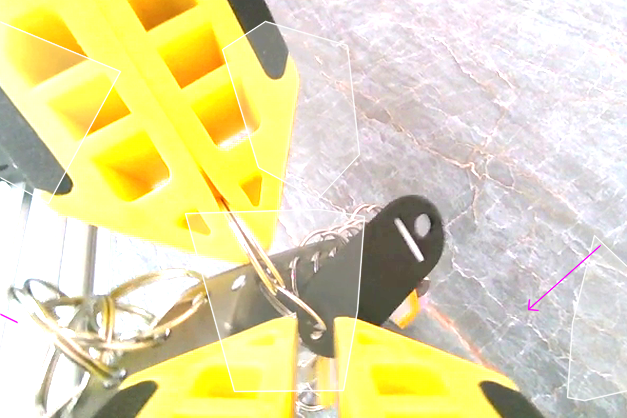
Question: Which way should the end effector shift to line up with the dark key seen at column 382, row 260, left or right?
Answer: right

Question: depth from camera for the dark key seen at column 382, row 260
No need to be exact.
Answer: 10 cm

